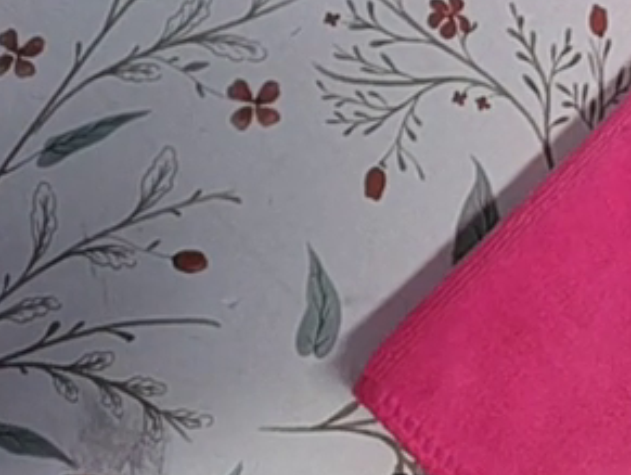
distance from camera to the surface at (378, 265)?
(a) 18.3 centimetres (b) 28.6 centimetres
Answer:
a
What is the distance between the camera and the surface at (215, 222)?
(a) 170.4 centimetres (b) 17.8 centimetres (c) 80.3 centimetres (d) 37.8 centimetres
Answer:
b
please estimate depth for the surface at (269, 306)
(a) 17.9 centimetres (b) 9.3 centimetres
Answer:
a
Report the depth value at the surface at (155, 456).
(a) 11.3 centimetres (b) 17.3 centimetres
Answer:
b
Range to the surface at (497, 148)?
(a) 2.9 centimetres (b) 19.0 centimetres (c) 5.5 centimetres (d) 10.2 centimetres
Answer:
b
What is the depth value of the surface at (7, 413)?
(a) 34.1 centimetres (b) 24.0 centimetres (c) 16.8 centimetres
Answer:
c
